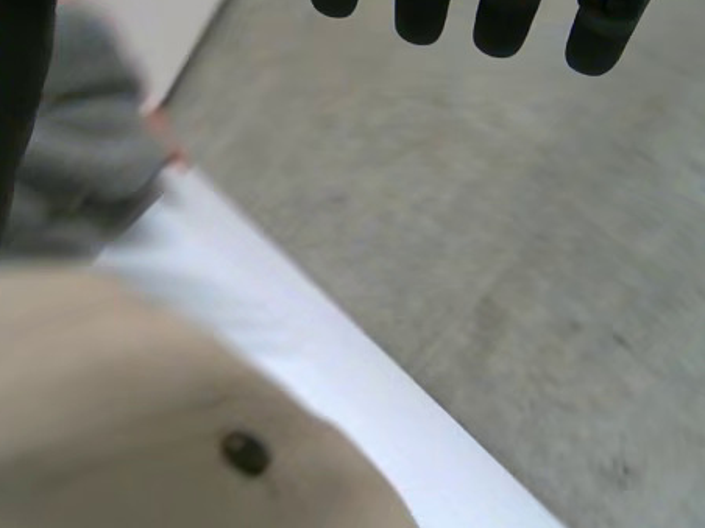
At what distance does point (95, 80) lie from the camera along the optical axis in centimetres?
41.3

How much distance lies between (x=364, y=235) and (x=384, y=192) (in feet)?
0.19

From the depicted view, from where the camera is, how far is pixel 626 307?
591 mm

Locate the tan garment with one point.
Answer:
[95, 485]

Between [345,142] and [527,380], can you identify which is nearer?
[527,380]

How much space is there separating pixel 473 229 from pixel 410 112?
0.16 meters

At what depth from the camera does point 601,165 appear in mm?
619

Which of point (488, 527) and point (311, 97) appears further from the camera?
point (311, 97)

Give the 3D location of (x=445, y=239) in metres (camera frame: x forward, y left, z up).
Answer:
(0.688, -0.101, 0.028)

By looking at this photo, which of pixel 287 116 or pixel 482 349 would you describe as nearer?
pixel 482 349

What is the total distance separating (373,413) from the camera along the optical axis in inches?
20.56

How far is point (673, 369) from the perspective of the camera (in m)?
0.57

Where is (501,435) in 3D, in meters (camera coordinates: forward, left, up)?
(0.631, -0.149, -0.173)

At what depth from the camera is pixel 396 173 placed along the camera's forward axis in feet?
2.39

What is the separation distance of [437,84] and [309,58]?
19.6cm

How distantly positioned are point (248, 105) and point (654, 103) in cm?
50.8

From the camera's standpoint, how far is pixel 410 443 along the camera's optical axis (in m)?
0.52

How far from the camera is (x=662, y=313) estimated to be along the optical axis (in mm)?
575

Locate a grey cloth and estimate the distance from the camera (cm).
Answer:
(86, 142), 40.5 cm
